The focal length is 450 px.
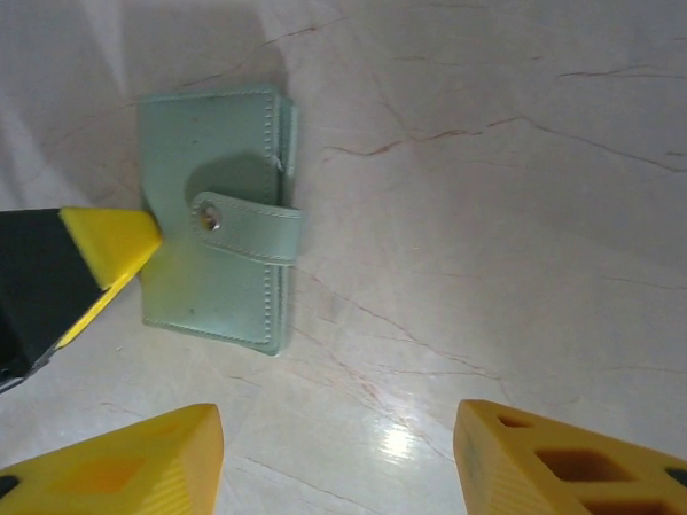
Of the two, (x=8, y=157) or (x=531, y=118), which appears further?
(x=8, y=157)

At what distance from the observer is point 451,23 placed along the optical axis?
0.488 ft

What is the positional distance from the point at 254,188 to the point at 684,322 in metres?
0.15

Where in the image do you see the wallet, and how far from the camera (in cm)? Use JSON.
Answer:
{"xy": [203, 153], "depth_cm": 17.8}

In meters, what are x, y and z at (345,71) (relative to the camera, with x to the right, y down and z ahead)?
(0.001, -0.068, 0.166)

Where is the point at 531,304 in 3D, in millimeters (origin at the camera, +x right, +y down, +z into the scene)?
(62, 15, 149)

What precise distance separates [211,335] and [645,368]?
161mm

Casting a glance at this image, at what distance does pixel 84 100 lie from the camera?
0.738 feet

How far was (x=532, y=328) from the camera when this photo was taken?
150 mm

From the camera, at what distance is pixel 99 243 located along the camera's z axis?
0.17 meters

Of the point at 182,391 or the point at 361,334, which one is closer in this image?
the point at 361,334

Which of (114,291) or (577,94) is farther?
(114,291)

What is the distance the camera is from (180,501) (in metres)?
0.07

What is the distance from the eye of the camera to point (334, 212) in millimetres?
174

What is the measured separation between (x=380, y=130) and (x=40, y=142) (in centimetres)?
20.0

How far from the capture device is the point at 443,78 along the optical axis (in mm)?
152

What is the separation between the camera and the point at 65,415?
265 mm

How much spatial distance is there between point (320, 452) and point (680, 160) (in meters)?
0.16
